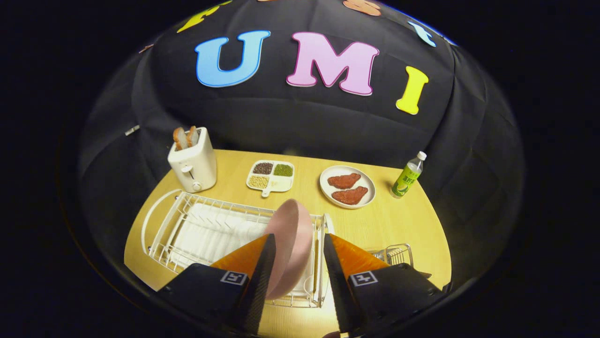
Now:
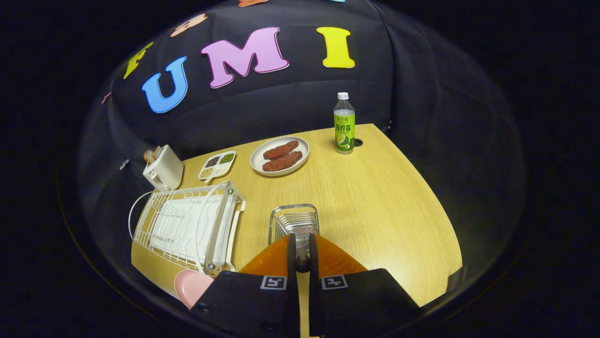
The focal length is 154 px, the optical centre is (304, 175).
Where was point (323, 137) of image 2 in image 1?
[377, 176]
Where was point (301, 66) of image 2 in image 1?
[379, 99]
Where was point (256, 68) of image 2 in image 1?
[342, 84]
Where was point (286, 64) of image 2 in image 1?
[369, 91]
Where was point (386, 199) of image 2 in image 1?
[421, 240]
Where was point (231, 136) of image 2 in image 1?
[282, 142]
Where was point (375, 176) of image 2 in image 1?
[416, 222]
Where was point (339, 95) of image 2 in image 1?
[420, 154]
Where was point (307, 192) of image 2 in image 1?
[375, 230]
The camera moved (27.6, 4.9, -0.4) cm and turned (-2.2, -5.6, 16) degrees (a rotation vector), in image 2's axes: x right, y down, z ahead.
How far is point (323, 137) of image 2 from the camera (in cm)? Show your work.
In image 1: (377, 176)
Lens distortion: too large to triangulate
Depth by eye ~ 55.7 cm
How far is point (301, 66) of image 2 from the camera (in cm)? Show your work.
In image 1: (379, 99)
Lens distortion: too large to triangulate
Depth by eye ~ 49.8 cm
